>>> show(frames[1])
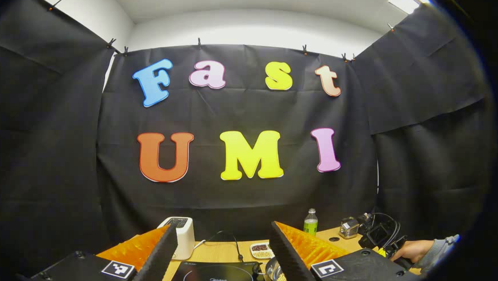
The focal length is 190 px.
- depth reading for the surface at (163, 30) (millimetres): 1545
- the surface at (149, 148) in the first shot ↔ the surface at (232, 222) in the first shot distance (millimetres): 621
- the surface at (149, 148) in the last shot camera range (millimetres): 847
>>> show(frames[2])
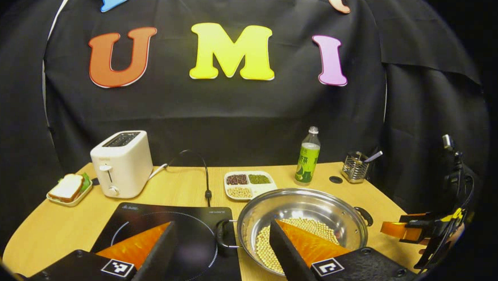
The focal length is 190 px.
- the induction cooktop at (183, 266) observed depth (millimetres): 199
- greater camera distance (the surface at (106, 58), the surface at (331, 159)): surface at (331, 159)
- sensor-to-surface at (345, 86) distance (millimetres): 727
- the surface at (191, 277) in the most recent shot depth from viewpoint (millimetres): 181
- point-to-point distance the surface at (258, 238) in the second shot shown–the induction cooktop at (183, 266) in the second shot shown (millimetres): 150
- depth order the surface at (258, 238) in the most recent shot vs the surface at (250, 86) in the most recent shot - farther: surface at (250, 86) in the most recent shot
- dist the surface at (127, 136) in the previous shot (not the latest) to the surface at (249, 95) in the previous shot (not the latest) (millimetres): 740
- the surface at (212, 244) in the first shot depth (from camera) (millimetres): 700
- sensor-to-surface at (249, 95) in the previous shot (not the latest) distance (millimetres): 1026
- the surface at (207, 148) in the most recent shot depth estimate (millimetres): 725
